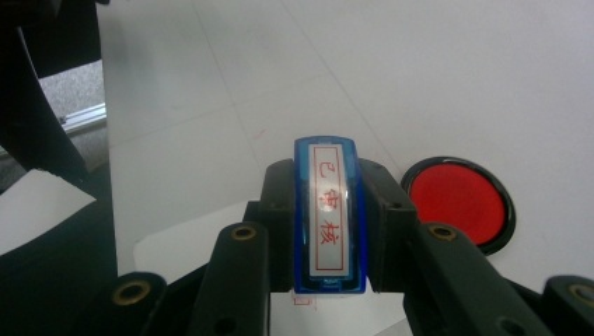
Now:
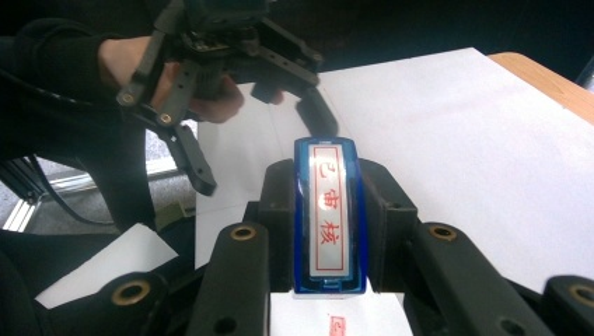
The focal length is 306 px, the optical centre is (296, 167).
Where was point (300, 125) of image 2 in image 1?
[235, 21]
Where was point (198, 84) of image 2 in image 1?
out of view
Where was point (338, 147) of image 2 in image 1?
moved
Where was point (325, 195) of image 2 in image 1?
moved
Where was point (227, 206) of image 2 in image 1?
[148, 132]
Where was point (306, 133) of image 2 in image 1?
[243, 30]
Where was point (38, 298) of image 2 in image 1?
out of view
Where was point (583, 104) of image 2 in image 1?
out of view
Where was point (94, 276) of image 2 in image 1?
out of view
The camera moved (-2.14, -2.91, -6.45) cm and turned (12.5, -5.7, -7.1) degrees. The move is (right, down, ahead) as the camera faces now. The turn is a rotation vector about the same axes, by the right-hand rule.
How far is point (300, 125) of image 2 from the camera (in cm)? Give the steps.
Match in image 1: (235, 21)
Lens distortion: small
Without the rotation = (235, 21) rotated by (-12.5, 5.7, 7.1) degrees = (282, 93)
Parallax in y = 93 - 125 = -32 px
Pixels from centre = 93 - 167 = -74 px
Depth = (focal length * move down - pixels from centre * move ahead) / parallax = (306 * (-2.91) - (-74) * (-6.45)) / (-32) = (-890.46 - 477.3) / (-32) = -1367.76 / (-32) = 42.7 cm
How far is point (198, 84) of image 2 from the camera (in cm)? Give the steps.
Match in image 1: out of view, so can't triangulate
Estimated depth ≈ 20.4 cm
